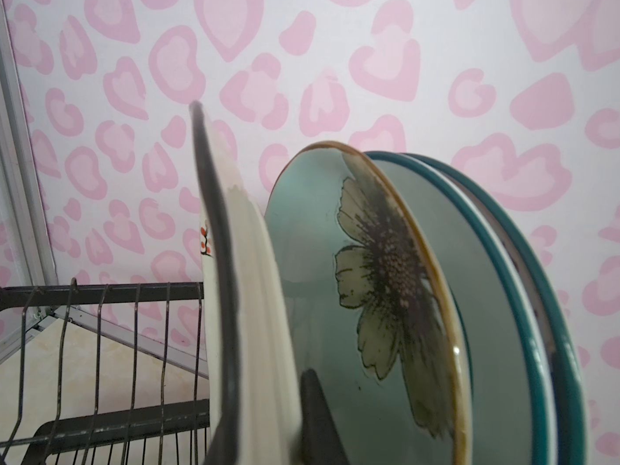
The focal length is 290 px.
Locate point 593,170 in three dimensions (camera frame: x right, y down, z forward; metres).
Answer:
(0.253, -0.053, 0.301)

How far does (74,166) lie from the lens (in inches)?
14.73

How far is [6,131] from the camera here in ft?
1.097

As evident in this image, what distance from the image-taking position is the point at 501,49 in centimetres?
27.3

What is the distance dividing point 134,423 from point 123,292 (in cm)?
19.1

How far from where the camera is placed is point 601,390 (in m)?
0.386

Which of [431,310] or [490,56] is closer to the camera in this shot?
[431,310]

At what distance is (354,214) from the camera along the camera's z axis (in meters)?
0.141

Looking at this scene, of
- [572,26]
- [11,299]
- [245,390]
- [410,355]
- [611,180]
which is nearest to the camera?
[245,390]

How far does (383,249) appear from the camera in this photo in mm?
118

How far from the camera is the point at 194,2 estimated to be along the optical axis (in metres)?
0.280

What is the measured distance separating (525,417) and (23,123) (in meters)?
0.554

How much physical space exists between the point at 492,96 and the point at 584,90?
0.067m

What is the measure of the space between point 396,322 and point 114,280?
0.486 meters

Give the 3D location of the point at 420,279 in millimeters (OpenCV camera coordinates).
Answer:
(33, 13, 95)

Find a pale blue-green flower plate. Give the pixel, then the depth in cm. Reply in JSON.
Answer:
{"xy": [378, 277], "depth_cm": 12.8}

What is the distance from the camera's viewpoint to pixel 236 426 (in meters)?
0.071

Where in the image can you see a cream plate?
[255,277]

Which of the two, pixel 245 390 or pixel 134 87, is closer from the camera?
pixel 245 390
